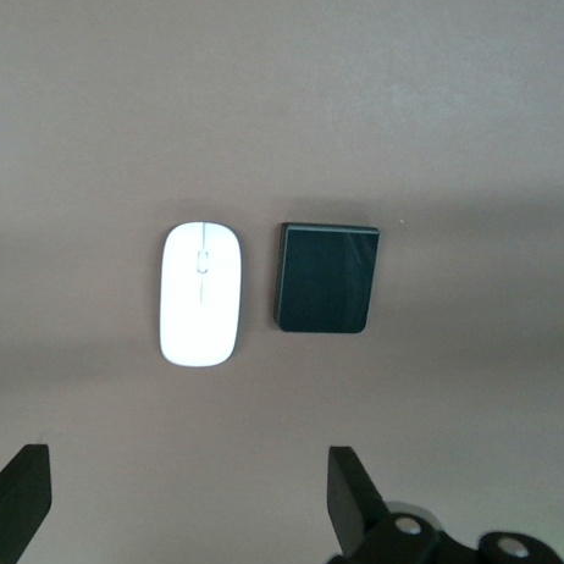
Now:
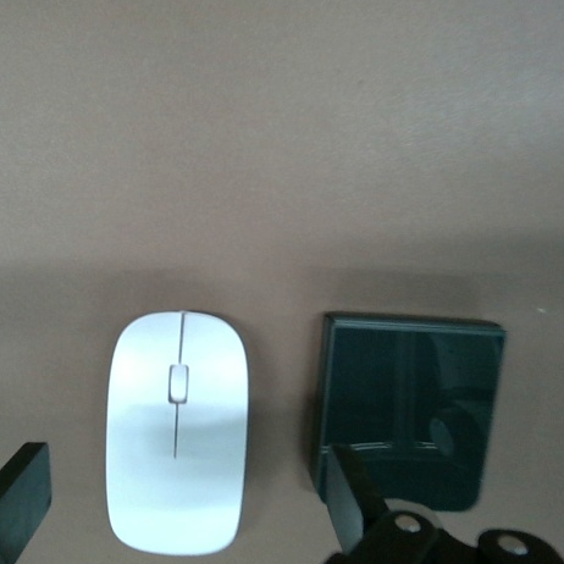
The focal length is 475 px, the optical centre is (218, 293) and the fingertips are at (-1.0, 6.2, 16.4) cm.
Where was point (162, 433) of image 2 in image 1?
[194, 291]
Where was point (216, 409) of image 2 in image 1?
[224, 277]
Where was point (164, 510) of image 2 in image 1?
[193, 336]
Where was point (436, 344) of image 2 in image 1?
[342, 239]
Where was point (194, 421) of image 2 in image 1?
[211, 284]
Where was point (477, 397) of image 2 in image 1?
[364, 269]
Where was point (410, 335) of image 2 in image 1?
[329, 234]
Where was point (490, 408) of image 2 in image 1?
[370, 275]
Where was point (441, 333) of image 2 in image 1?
[345, 233]
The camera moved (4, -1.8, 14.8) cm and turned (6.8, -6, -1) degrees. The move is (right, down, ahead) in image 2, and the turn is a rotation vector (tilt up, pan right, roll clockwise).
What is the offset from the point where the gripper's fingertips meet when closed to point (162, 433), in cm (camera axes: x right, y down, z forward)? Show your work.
Same point in image 1: (194, 291)
Lens distortion: small
With the camera's turn undone = (194, 291) rotated by (-6.8, 6, 1) degrees = (243, 348)
Parallax in y = 348 - 433 = -85 px
Pixels from centre = 348 - 293 = 55 px
Depth = (focal length * move down - pixels from centre * move ahead) / parallax = (475 * (-1.8) - 55 * 14.8) / (-85) = (-855 - 814) / (-85) = -1669 / (-85) = 19.6 cm
Right of the camera = (x - centre x) * depth / focal length = (162 - 218) * 19.6 / 475 = -2.3 cm
Down from the camera = (y - centre y) * depth / focal length = (433 - 293) * 19.6 / 475 = 5.8 cm
Offset = (right, down, depth) - fingertips = (-2.3, 5.8, 19.6) - (-1.0, 6.2, 16.4) = (-1.3, -0.4, 3.2) cm
If I closed now, would that point be between the fingertips? no
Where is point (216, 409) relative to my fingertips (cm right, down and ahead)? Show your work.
Same point in image 1: (224, 277)
Lens distortion: small
With the camera's turn undone = (224, 277) rotated by (-6.8, 6, 1) degrees = (274, 334)
Parallax in y = 334 - 409 = -75 px
Pixels from centre = 334 - 293 = 41 px
Depth = (focal length * move down - pixels from centre * move ahead) / parallax = (475 * (-1.8) - 41 * 14.8) / (-75) = (-855 - 606.8) / (-75) = -1461.8 / (-75) = 19.5 cm
Right of the camera = (x - centre x) * depth / focal length = (216 - 218) * 19.5 / 475 = -0.1 cm
Down from the camera = (y - centre y) * depth / focal length = (409 - 293) * 19.5 / 475 = 4.8 cm
Offset = (right, down, depth) - fingertips = (-0.1, 4.8, 19.5) - (-1.0, 6.2, 16.4) = (0.9, -1.4, 3.1) cm
If I closed now, would that point be between the fingertips? no
